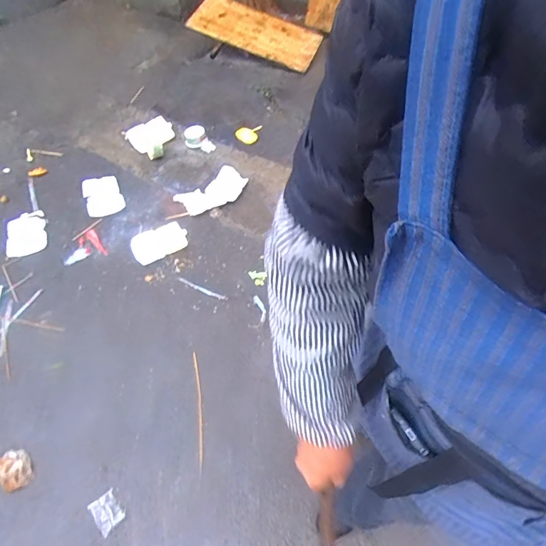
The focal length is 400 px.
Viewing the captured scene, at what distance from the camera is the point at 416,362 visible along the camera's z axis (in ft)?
0.91

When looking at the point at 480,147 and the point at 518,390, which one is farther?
the point at 518,390

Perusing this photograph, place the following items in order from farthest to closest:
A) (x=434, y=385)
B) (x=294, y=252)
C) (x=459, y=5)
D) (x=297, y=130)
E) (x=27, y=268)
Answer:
1. (x=297, y=130)
2. (x=27, y=268)
3. (x=294, y=252)
4. (x=434, y=385)
5. (x=459, y=5)

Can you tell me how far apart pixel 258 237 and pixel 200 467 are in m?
0.94

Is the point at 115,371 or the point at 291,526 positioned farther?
the point at 115,371

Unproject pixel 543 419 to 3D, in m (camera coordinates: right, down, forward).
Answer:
(0.146, 0.079, 0.216)

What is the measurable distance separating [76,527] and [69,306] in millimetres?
737

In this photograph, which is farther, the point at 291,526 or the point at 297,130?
the point at 297,130

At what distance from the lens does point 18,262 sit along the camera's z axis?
167.4 cm

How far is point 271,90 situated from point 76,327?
2030mm

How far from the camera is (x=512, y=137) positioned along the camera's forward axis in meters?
0.15

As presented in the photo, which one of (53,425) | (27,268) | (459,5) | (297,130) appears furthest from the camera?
(297,130)

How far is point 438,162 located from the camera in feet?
0.62

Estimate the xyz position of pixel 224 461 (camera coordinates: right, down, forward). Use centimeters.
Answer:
(-14.3, 56.2, 119.5)

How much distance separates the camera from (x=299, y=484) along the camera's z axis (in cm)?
114.2

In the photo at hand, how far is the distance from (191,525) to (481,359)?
115.9 centimetres

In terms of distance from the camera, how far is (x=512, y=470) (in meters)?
0.26

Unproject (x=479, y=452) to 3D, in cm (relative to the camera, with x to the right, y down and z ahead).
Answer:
(14.2, 12.4, 27.6)

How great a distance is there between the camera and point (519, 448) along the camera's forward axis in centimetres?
24.5

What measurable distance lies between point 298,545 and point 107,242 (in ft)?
4.36

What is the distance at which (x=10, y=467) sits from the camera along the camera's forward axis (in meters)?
1.18

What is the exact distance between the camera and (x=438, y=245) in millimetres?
206

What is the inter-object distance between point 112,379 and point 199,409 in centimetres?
31.5
